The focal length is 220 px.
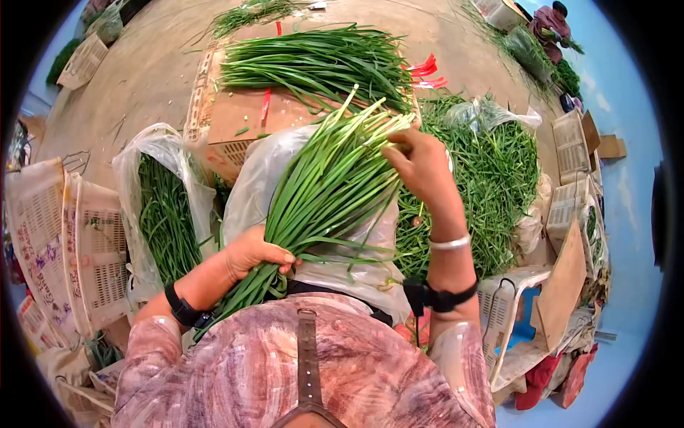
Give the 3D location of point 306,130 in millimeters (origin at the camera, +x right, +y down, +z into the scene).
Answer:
(-52, -152, 366)

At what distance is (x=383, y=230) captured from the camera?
15.03 inches

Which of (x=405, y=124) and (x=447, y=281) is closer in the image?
(x=447, y=281)

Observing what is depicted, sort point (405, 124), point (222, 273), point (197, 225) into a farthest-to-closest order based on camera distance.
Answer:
point (197, 225) > point (405, 124) > point (222, 273)

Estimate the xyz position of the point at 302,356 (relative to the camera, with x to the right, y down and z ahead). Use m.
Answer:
(-0.033, 0.136, 0.180)

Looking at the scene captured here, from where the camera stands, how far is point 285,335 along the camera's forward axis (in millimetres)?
202

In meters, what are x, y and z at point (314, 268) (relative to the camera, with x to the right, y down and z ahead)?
(-0.035, 0.085, 0.349)

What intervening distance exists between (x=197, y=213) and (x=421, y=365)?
563mm

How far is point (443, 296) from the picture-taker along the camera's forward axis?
269 mm

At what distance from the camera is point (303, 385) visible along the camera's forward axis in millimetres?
147

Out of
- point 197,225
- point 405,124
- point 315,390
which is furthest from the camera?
point 197,225

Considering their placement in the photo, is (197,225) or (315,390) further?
(197,225)

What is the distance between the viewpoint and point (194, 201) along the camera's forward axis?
47.2 cm

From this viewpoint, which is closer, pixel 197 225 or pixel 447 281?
pixel 447 281

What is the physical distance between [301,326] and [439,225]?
0.200 metres

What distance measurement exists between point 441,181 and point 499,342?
0.747m

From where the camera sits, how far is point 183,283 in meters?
0.255

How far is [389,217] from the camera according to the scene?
0.384 meters

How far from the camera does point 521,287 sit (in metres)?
0.494

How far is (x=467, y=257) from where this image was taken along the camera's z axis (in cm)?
24.8

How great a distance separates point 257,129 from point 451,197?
0.387 metres

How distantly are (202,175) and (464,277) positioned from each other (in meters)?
0.688

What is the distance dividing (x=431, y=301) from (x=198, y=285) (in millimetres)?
343
